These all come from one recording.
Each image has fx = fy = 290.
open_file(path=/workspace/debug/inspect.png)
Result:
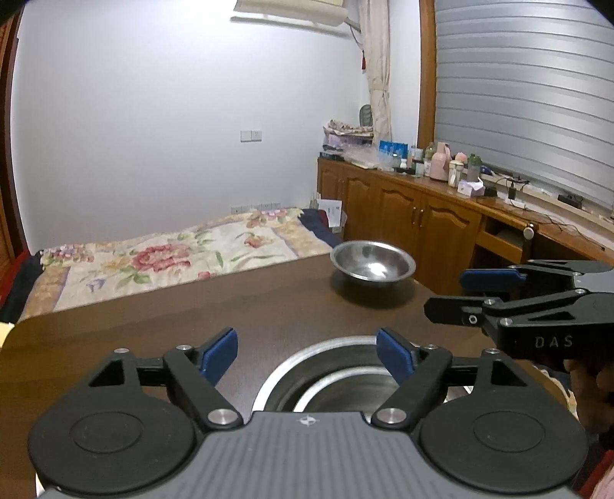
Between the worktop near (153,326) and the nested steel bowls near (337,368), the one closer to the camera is the nested steel bowls.
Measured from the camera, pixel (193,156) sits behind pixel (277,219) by 0.40 meters.
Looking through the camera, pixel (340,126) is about 2.11 meters away.
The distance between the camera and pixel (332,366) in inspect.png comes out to 0.24 meters.
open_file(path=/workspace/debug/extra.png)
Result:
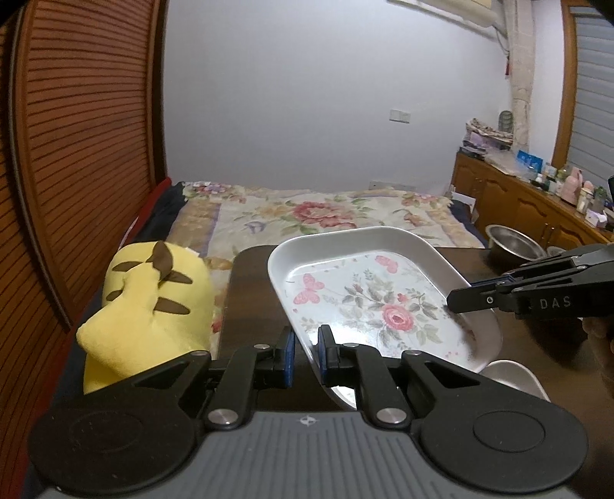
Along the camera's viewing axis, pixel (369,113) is 1.92 meters out.
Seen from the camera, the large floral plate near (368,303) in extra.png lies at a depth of 0.20 meters.
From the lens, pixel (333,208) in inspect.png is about 2.21 meters away.
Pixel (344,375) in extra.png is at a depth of 0.10 meters.
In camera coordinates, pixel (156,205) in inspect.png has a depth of 1.91 meters.
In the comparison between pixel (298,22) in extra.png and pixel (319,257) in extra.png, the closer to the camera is pixel (319,257) in extra.png.
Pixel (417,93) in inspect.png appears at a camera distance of 1.73 meters.
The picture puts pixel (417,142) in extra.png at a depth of 2.08 meters.
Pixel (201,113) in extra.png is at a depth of 1.78 meters.
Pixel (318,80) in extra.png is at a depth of 1.76 meters.
